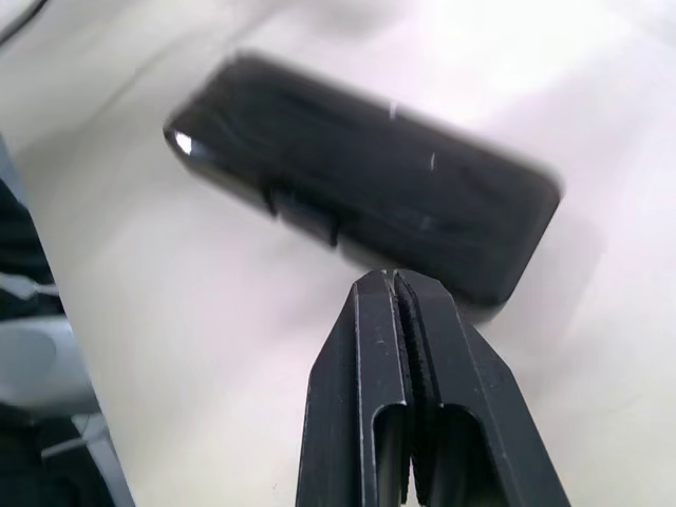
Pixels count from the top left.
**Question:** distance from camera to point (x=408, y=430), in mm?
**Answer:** 61

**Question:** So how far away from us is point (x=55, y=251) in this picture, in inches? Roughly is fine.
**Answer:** 8

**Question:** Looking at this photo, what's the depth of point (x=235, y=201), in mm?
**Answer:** 191

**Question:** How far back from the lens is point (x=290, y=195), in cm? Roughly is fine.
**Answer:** 18

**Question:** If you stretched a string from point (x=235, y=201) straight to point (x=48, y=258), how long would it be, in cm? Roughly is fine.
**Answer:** 10

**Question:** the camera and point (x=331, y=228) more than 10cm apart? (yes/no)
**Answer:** Yes.

